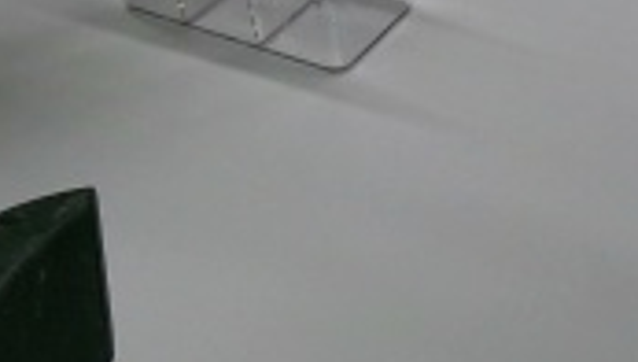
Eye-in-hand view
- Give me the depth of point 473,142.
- 282 millimeters
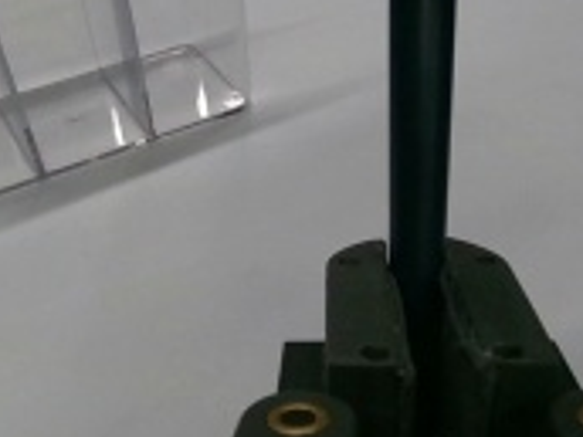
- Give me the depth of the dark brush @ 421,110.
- 82 millimeters
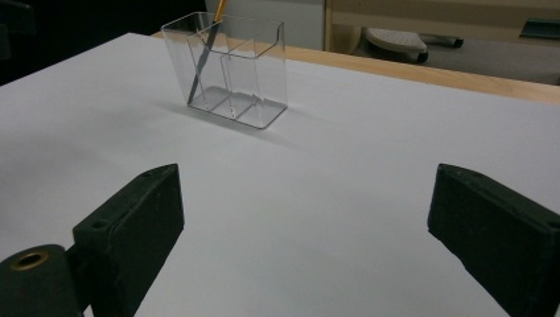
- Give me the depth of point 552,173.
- 250 millimeters
